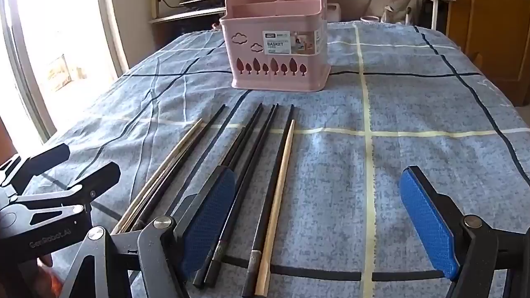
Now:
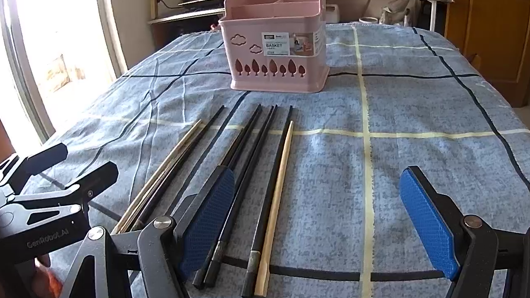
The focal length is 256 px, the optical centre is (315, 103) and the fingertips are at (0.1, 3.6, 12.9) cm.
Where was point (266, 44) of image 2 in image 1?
[267, 42]
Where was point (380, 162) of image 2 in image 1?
[381, 161]
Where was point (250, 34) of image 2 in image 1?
[251, 33]
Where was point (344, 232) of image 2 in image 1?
[346, 232]
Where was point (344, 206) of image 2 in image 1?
[345, 205]
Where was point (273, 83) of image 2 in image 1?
[274, 81]
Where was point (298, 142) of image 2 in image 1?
[299, 141]
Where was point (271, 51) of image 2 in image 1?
[272, 49]
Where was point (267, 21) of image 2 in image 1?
[268, 20]
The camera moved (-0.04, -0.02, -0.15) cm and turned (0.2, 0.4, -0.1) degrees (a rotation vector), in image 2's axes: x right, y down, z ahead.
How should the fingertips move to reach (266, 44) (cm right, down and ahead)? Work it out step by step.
Match in image 1: (267, 42)
Lens distortion: small
Without the rotation = (267, 42) rotated by (-0.2, -0.4, 0.1) degrees = (265, 43)
Disparity in x = 265 − 266 = -1 px, too small to triangulate
Estimated depth ≈ 34.3 cm
Right of the camera ≈ -6.7 cm
Down from the camera ≈ -8.2 cm
Offset = (right, down, depth) − fingertips = (-6.7, -8.2, 34.3) − (0.1, 3.6, 12.9) = (-6.8, -11.8, 21.4) cm
Is that point where the fingertips would close? no
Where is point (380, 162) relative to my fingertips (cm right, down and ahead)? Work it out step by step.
Match in image 1: (381, 161)
Lens distortion: small
Without the rotation = (381, 161) rotated by (-0.2, -0.4, 0.1) degrees = (379, 162)
Disparity in x = 379 − 380 = -1 px, too small to triangulate
Estimated depth ≈ 23.4 cm
Right of the camera ≈ 6.2 cm
Down from the camera ≈ 5.6 cm
Offset = (right, down, depth) − fingertips = (6.2, 5.6, 23.4) − (0.1, 3.6, 12.9) = (6.1, 2.0, 10.5) cm
Is that point where the fingertips would close? no
